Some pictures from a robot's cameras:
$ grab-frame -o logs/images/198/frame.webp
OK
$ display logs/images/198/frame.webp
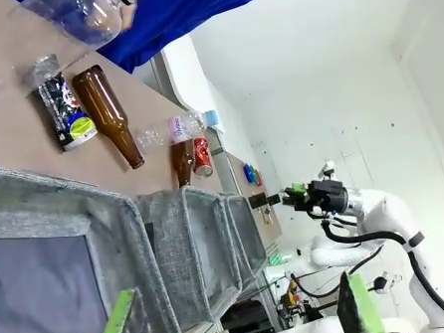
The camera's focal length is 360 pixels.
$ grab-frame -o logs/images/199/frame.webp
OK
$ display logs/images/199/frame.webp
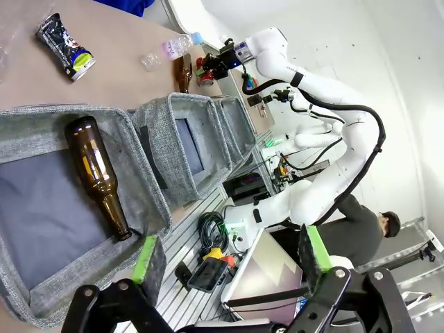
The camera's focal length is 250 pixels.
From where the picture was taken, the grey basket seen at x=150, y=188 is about 41 cm away.
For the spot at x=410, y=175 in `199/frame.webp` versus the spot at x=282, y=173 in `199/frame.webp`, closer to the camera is the spot at x=282, y=173 in `199/frame.webp`.
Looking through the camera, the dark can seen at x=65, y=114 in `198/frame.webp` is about 45 cm away.
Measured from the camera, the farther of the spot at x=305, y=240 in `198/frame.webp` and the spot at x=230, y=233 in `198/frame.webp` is the spot at x=305, y=240 in `198/frame.webp`.
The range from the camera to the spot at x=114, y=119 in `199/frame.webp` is 39 cm.
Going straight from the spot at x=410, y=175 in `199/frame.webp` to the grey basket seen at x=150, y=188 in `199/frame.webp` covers 375 cm.
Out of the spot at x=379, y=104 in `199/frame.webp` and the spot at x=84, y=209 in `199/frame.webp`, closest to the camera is the spot at x=84, y=209 in `199/frame.webp`.
